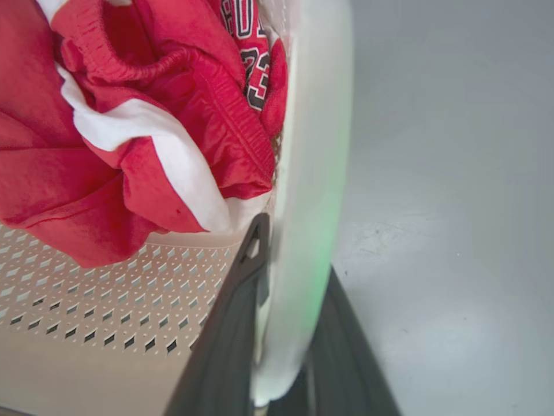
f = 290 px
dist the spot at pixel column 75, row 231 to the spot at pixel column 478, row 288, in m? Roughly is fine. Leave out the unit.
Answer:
0.43
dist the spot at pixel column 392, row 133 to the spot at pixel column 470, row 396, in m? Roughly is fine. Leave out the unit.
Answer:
0.40
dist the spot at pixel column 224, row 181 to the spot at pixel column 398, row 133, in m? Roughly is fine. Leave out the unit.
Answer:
0.22
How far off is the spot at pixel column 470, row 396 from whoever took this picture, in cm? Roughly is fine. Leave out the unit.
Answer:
41
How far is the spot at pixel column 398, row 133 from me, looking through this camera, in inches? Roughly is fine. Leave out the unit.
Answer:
12
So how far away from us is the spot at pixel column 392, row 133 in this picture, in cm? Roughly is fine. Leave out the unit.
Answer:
32
